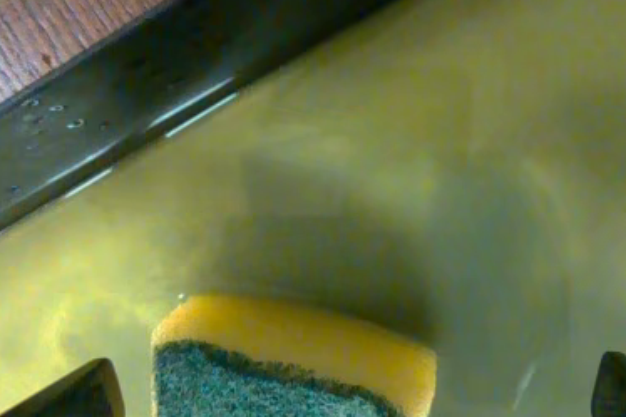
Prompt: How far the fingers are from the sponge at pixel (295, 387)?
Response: Roughly 0.4 inches

